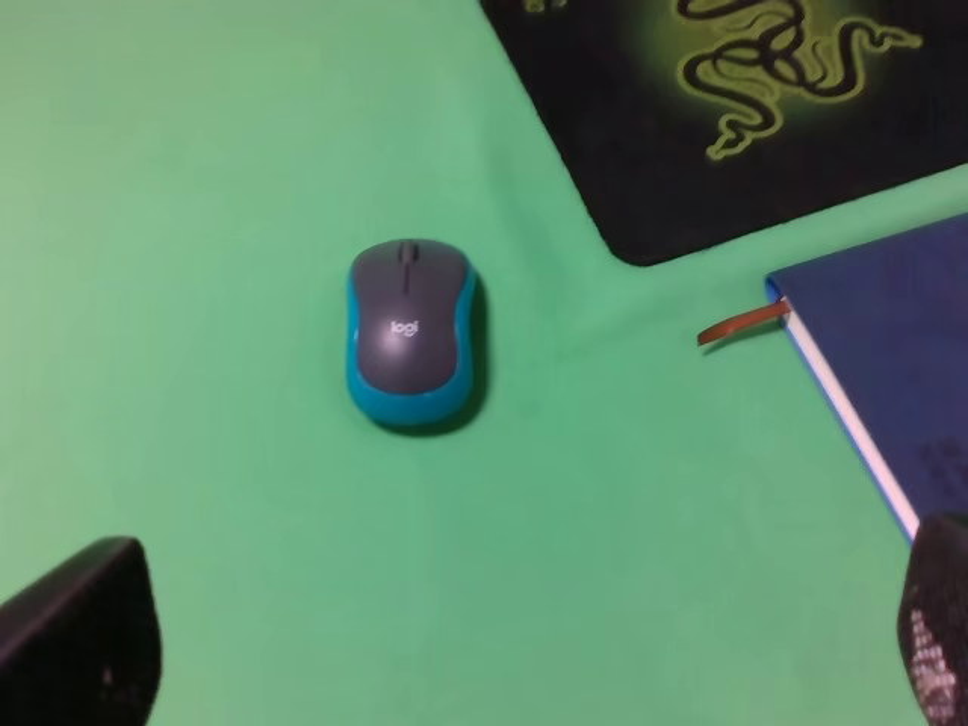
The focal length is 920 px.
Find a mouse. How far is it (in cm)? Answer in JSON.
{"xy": [412, 286], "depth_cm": 39.9}
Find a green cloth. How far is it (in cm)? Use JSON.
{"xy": [654, 537], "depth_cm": 38.3}
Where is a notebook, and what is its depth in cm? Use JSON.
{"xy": [874, 310], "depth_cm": 42.0}
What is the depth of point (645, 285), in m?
0.443
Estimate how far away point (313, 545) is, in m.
0.381
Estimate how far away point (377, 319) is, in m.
0.391
